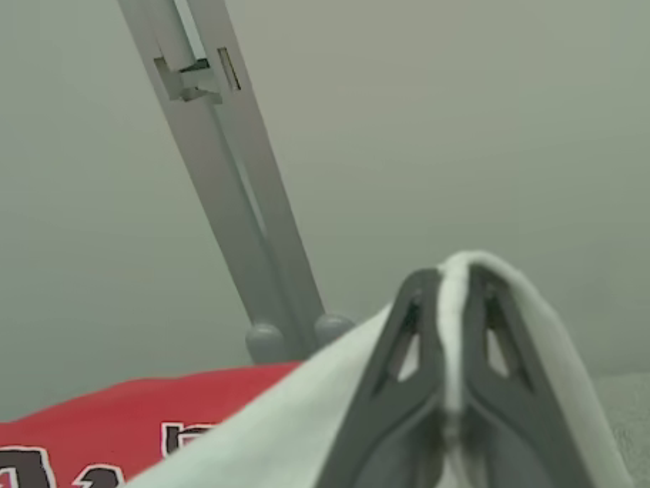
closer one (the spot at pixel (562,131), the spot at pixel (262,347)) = The spot at pixel (562,131)
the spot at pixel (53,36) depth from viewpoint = 594 mm
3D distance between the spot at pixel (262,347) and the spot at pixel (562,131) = 351 mm
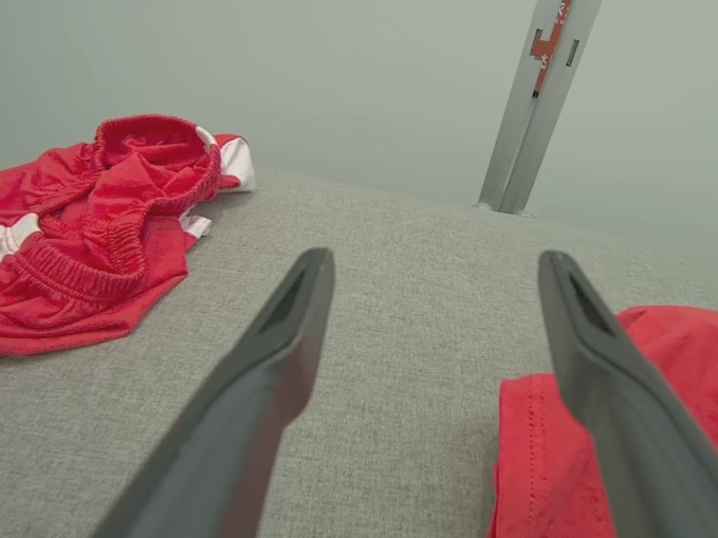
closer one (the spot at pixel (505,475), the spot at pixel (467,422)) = The spot at pixel (505,475)
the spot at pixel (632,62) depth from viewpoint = 642 mm
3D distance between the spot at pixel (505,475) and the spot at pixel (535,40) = 619 mm
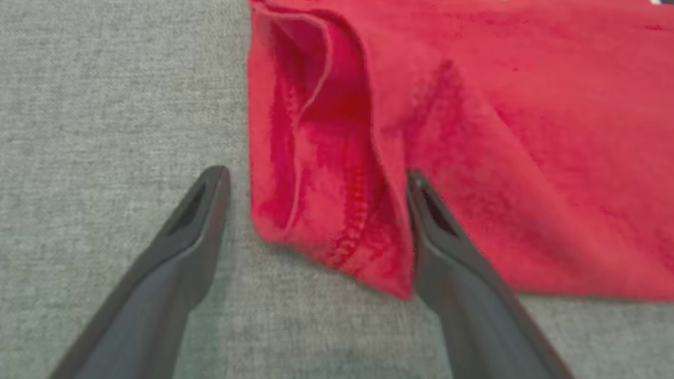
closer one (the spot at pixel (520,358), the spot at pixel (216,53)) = The spot at pixel (520,358)
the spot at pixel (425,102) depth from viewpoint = 107 mm
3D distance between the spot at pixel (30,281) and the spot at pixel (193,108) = 57 mm
